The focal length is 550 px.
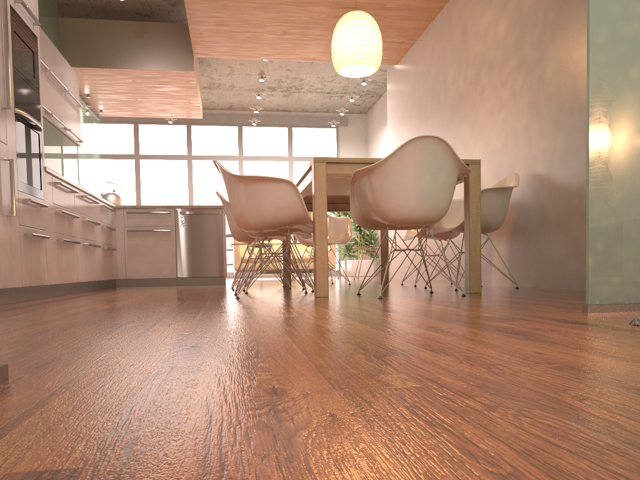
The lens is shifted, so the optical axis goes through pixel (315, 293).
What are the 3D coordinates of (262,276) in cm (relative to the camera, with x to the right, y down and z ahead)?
(-110, -35, 1143)

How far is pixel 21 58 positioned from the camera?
3.39 metres

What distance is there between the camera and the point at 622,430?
1.86 ft

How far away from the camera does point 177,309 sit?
2.44 metres

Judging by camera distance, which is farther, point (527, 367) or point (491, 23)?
point (491, 23)

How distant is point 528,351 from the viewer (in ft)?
3.57

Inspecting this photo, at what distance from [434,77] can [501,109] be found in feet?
5.39

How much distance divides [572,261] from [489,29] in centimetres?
228

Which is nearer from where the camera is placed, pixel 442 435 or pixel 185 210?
pixel 442 435

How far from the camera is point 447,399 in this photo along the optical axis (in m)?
0.71

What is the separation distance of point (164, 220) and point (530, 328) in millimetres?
5244

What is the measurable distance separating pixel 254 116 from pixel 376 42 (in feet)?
23.9

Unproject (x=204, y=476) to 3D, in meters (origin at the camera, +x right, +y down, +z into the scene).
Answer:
(-0.09, 0.15, 0.46)

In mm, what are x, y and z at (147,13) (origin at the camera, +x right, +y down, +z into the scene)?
(-2109, -3505, 6902)

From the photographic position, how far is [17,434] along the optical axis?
0.59 metres

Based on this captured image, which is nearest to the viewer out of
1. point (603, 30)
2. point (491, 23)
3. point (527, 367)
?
point (527, 367)

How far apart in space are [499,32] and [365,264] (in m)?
5.87

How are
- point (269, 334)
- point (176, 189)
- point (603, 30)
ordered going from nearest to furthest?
point (269, 334) → point (603, 30) → point (176, 189)

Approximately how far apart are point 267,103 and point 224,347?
1028 centimetres

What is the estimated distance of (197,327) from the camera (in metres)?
1.65

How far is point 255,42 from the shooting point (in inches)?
251

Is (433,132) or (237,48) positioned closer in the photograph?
(433,132)

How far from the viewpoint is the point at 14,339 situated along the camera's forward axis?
1.45m
